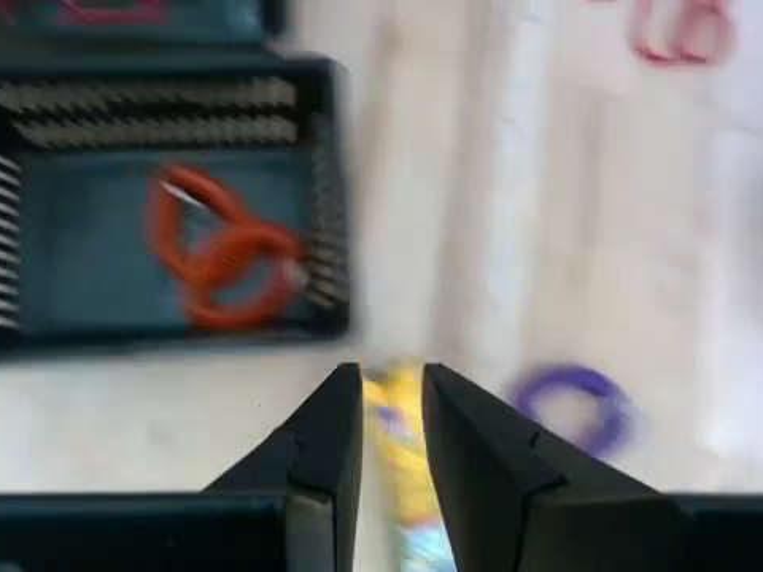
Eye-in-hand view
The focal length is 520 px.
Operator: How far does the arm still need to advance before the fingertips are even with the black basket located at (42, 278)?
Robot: 118 millimeters
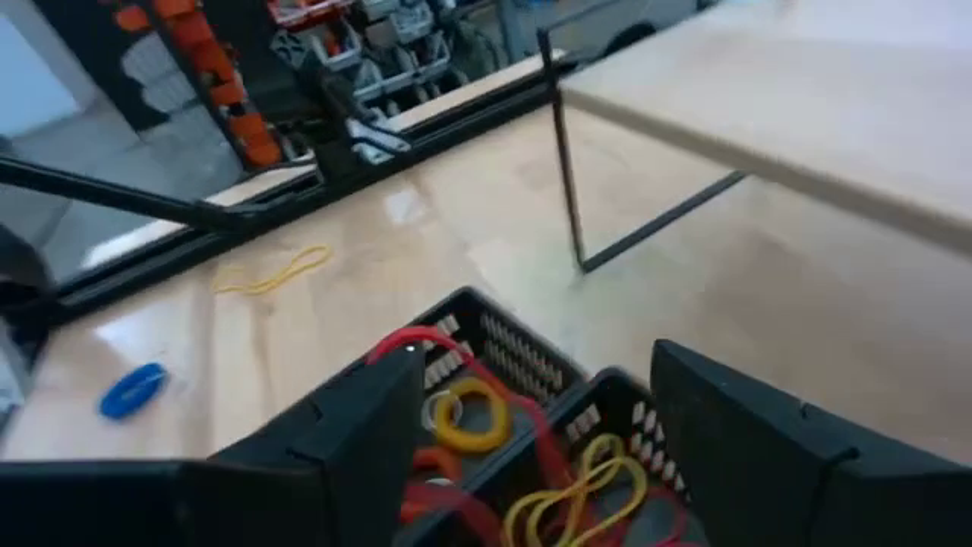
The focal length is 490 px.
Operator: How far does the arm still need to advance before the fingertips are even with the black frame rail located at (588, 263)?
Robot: 270 millimeters
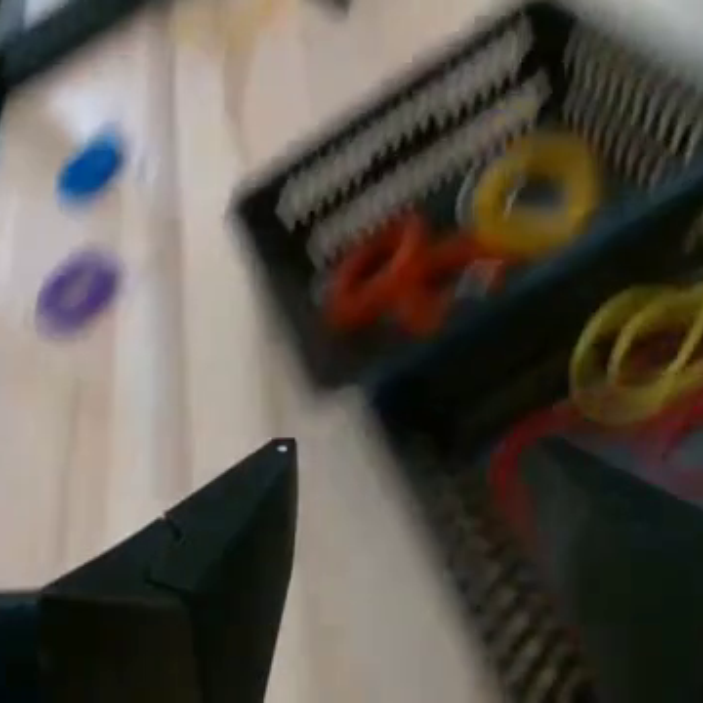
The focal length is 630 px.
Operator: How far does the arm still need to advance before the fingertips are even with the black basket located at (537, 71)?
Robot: 185 millimeters
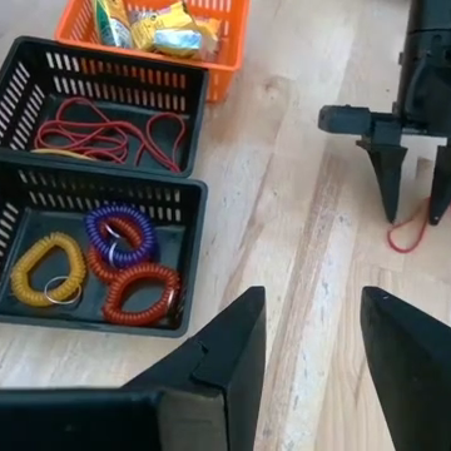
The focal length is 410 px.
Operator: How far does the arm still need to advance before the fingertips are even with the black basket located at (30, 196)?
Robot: 199 millimeters
